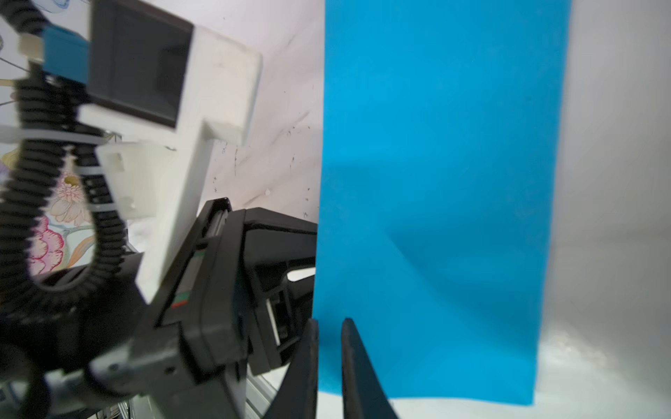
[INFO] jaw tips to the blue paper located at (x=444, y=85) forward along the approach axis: 4.7 cm
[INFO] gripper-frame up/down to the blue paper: up: 8.3 cm
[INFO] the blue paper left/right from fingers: right: 5.1 cm
